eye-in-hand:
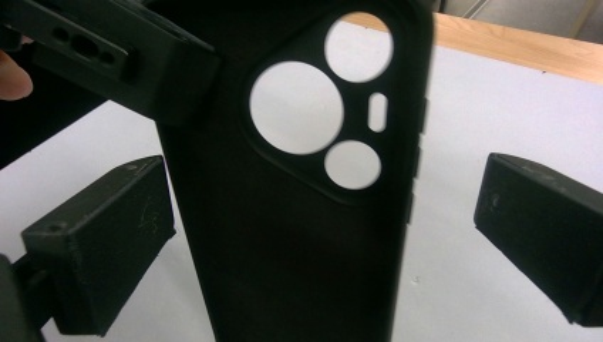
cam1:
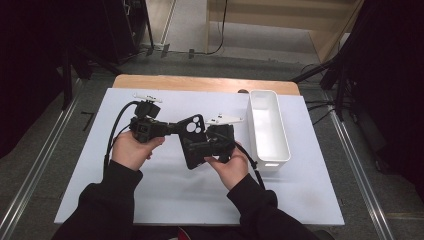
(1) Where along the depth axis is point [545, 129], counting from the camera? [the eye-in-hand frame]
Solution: 0.255 m
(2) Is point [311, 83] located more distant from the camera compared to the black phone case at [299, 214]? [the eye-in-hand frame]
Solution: Yes
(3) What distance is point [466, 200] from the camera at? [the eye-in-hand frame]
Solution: 0.229 m
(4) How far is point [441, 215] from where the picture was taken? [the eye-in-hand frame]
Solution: 0.226 m
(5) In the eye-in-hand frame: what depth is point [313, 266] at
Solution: 0.093 m
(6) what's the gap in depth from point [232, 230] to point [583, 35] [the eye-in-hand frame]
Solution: 1.137 m
